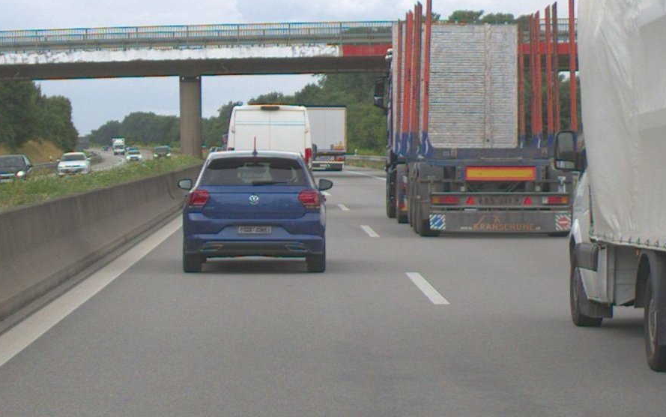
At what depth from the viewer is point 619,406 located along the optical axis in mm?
15032

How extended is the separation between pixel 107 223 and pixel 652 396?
19.2m

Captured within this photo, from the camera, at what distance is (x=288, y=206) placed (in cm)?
2868

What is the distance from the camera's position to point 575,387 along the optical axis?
16.3m

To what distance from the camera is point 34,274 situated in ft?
79.5

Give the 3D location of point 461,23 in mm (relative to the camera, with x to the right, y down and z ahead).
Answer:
(2533, -3599, 50417)

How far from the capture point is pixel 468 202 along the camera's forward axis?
132 ft

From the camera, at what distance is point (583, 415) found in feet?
47.7

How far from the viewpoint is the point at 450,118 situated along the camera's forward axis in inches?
1599

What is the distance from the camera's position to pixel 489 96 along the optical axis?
50.5m

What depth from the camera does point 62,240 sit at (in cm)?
2782

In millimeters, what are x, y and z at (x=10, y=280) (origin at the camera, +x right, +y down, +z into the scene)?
(-2811, 620, 22407)

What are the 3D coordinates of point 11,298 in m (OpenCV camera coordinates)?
(-2.72, 0.75, 21.70)
